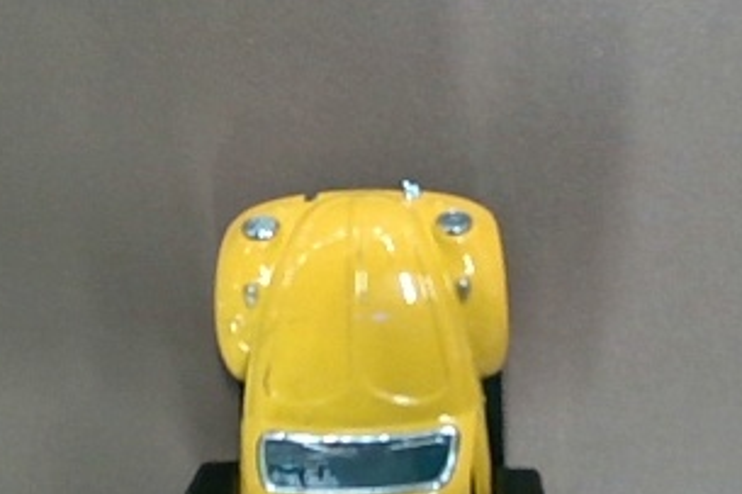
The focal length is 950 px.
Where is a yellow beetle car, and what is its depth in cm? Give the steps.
Pixel: (358, 295)
Opposite edges: (242, 468), (492, 468)
Size in pixels = 492 - 242 = 250 px
Physical size ≈ 3.8 cm
Depth = focal length · physical size / size in pixels = 950 · 3.8 / 250 = 14.4 cm
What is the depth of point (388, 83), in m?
0.17
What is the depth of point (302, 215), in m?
0.15
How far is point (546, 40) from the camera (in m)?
0.17
